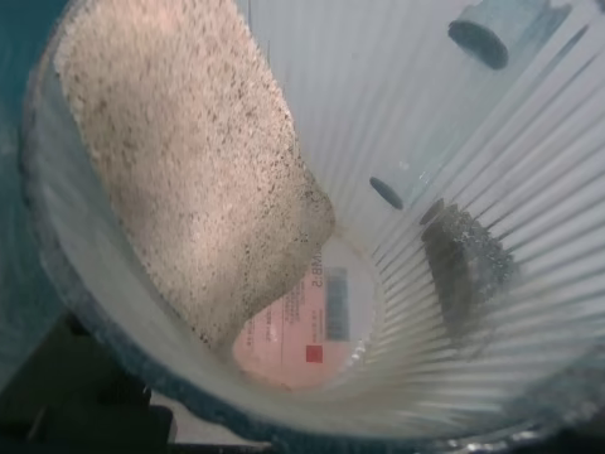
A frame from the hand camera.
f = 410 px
I'd like the distance from the camera to the spot at pixel (95, 415).
[a] 10.4 cm [b] 16.8 cm [c] 6.4 cm [d] 4.0 cm
Answer: c
How far is the spot at pixel (19, 86) from where the picture was taken?
[a] 9.1 cm [b] 18.2 cm
Answer: b
Estimate the true distance between the spot at pixel (87, 362) and the spot at pixel (95, 415). [centimeters]
Answer: 1.2 cm.
Now find how far the spot at pixel (66, 411) is from the spot at pixel (0, 23).
[a] 10.5 cm [b] 32.6 cm [c] 6.0 cm [d] 18.6 cm
Answer: d
Checking: how far is the spot at pixel (0, 23) from my camera right now?
[a] 29.3 cm [b] 16.9 cm
Answer: b
The spot at pixel (66, 411) is how far from the camera?
[a] 13.5 cm [b] 6.4 cm
Answer: b
Of the two, the spot at pixel (17, 83) and the spot at pixel (87, 362), which is closest to the camera?
[a] the spot at pixel (17, 83) [b] the spot at pixel (87, 362)
Answer: b
